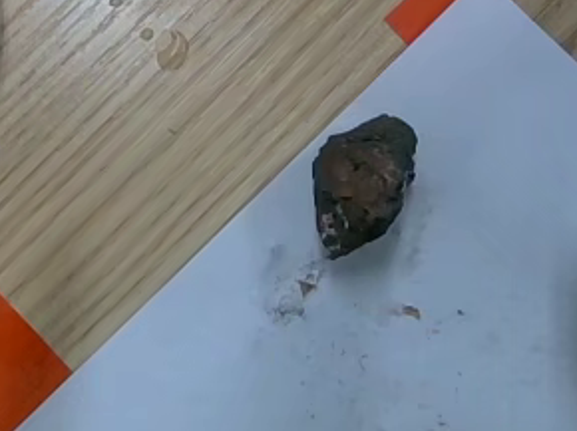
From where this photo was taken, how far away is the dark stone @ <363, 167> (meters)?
0.141 m
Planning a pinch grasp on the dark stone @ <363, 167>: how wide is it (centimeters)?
1.7 cm
